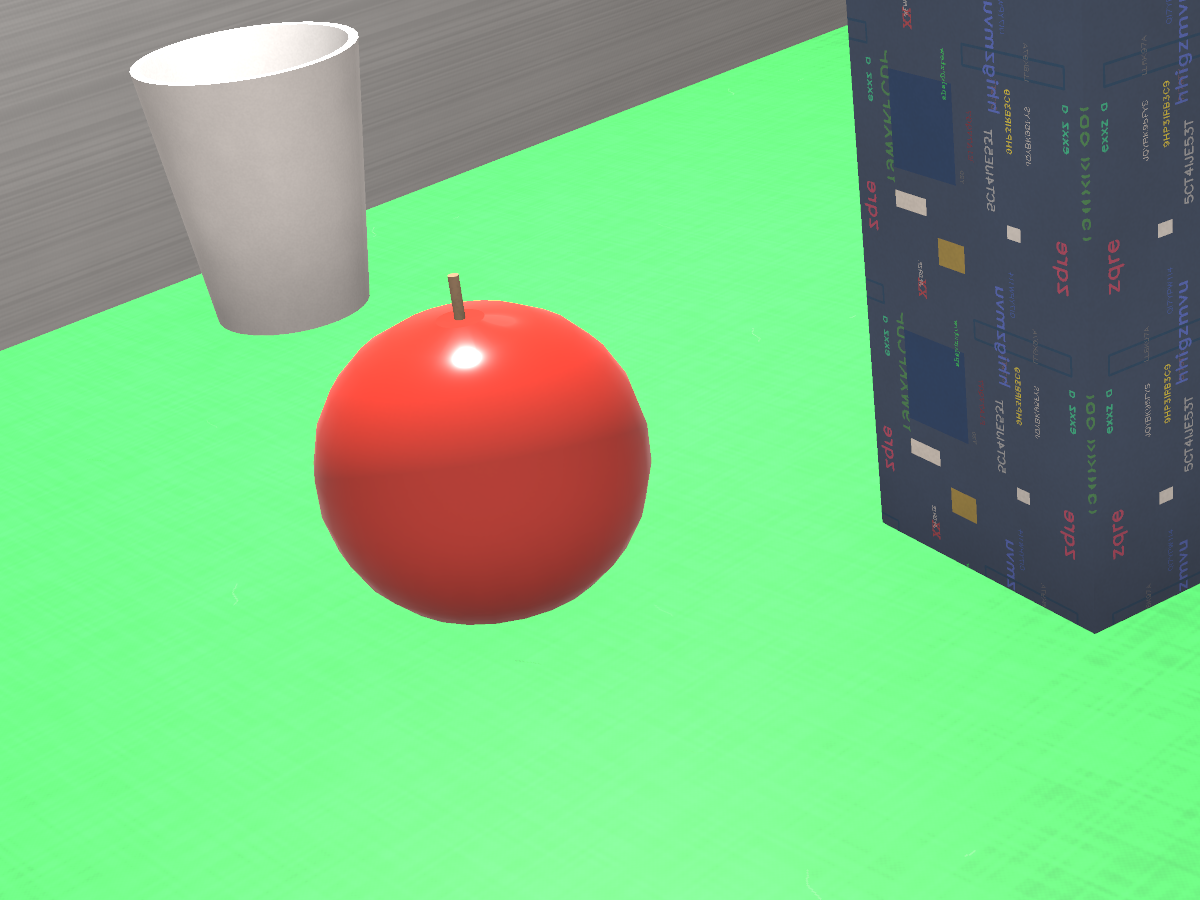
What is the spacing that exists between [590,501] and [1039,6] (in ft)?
0.450

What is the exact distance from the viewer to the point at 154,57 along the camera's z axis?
2.143 ft

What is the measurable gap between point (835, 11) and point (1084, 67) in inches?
31.77

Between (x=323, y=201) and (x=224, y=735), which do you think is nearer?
(x=224, y=735)

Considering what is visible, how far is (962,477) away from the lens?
1.503 ft

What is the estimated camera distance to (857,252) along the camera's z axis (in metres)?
0.660

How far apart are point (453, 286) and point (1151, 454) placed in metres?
0.152

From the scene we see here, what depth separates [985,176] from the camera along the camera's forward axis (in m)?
0.418

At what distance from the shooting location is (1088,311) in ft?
1.328

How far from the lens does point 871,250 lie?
1.509 feet

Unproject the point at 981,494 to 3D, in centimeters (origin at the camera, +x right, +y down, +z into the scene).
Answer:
(8.4, 1.0, 45.4)

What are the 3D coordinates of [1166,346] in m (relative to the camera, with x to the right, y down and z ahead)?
(0.115, -0.021, 0.420)

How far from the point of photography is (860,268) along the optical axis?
647mm

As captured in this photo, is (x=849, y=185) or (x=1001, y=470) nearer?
(x=1001, y=470)

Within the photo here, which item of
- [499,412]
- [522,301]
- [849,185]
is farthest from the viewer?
[849,185]

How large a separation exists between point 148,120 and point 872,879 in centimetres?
37.0

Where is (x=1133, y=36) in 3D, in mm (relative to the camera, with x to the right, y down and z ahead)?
(100, -78, 388)

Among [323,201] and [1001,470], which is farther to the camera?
[323,201]

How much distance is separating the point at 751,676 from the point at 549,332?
86mm

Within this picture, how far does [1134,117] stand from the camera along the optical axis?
395mm

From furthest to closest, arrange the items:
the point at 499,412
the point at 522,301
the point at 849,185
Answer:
the point at 849,185, the point at 522,301, the point at 499,412

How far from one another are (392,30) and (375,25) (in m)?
0.010

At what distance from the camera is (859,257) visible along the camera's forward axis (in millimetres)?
655
